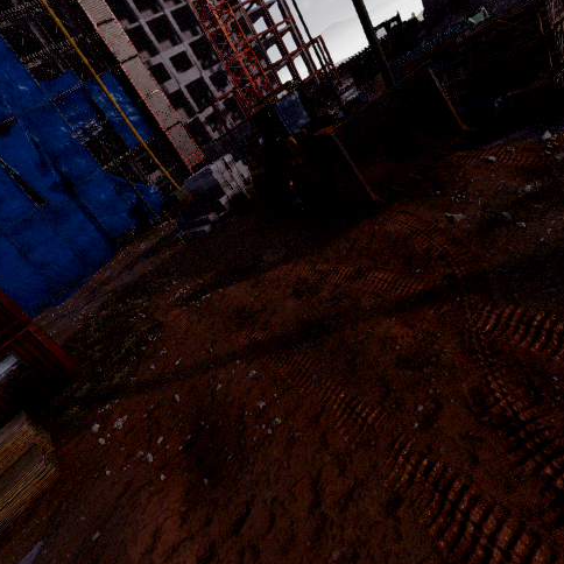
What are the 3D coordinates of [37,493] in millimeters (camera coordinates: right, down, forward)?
(-5391, 4674, 7810)

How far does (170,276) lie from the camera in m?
18.1

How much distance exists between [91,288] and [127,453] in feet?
85.0

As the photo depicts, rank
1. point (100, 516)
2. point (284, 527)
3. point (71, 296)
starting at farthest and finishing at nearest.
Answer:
point (71, 296), point (100, 516), point (284, 527)

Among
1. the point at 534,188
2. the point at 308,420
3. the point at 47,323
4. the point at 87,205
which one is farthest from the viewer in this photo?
the point at 87,205

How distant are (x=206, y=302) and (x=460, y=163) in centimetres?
867

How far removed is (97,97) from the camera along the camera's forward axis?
134ft

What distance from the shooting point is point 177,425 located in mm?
7829

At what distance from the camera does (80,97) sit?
132 ft

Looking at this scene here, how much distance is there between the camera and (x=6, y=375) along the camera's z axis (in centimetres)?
1189

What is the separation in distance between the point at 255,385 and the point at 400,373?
293 cm

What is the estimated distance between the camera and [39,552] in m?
6.55

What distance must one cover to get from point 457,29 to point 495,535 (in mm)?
28812

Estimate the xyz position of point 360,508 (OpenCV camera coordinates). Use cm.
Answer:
(92, 269, 437)

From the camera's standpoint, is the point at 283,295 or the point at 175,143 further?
the point at 175,143

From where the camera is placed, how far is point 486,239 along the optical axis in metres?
7.33

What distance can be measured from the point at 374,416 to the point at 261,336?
4013 mm

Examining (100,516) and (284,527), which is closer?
(284,527)

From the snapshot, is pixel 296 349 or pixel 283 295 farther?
pixel 283 295

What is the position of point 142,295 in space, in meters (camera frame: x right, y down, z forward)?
(-7.03, 0.71, 18.38)

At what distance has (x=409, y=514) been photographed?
406cm

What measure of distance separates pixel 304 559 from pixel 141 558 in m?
2.57

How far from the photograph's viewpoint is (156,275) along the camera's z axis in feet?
62.7
